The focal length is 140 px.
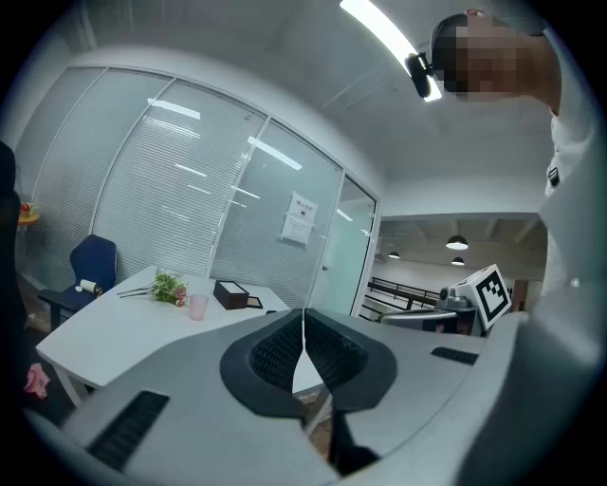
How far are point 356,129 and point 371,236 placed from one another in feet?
5.873

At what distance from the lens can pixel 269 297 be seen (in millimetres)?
1039

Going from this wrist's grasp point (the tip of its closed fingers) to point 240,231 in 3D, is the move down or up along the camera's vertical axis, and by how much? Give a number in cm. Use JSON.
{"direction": "up", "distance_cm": 13.5}

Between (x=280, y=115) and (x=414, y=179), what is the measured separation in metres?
2.285

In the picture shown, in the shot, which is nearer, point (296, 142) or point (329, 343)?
point (329, 343)

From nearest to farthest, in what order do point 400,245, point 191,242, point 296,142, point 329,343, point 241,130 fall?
point 329,343 → point 191,242 → point 241,130 → point 296,142 → point 400,245

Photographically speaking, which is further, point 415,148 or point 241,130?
point 415,148

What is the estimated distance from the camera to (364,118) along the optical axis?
1711 mm

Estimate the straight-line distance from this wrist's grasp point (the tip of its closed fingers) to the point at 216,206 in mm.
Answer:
1184

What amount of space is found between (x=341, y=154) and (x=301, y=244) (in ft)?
4.475

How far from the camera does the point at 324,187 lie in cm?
160.3

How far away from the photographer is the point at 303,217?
4.785ft

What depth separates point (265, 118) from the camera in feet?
3.820

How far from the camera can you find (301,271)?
4.894ft

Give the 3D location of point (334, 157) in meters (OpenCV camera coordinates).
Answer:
(0.414, -1.063, 1.642)

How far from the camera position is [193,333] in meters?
0.389

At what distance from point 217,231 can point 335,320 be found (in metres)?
1.178

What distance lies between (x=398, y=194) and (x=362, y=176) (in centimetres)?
77.8

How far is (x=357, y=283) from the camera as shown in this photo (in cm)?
213.6

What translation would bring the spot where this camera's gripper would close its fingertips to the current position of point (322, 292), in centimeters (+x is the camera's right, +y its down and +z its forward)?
(26.1, 60.6, 162.9)

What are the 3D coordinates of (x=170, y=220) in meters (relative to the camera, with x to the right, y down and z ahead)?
(-0.973, -0.149, 0.837)

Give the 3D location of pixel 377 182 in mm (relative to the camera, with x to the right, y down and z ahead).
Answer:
(1327, -1012, 2221)

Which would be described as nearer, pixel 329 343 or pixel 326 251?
pixel 329 343

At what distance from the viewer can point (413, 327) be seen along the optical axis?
135 mm

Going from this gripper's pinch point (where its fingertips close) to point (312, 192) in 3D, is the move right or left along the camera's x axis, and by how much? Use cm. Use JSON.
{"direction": "right", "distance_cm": 11.1}

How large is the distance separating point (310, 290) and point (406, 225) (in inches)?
138.50

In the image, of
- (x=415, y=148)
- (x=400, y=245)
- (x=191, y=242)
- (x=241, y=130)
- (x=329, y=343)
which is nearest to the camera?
(x=329, y=343)
